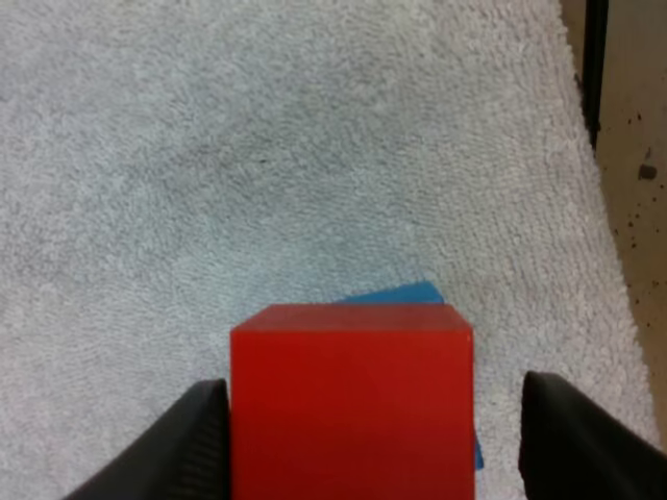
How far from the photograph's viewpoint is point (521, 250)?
0.181 metres

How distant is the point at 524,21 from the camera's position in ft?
0.569

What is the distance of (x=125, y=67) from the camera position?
17.6cm

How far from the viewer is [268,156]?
179 millimetres

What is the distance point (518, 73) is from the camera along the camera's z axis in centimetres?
17.5

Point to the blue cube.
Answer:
[409, 297]

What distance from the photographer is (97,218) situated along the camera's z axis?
0.595 ft

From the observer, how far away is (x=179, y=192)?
0.180 metres

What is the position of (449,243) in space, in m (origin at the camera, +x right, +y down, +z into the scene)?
(0.031, -0.005, 0.181)

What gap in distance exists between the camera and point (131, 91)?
0.177 meters

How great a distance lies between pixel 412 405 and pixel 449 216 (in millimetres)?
89

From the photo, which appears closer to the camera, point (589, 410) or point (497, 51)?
point (589, 410)

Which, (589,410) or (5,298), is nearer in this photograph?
(589,410)

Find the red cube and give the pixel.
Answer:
(353, 407)

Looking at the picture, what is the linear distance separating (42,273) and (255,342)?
10.7cm

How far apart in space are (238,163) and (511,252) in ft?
0.267

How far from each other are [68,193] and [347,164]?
7.9 cm

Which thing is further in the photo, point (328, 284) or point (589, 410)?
point (328, 284)

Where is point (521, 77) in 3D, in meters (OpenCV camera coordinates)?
(0.049, -0.050, 0.175)
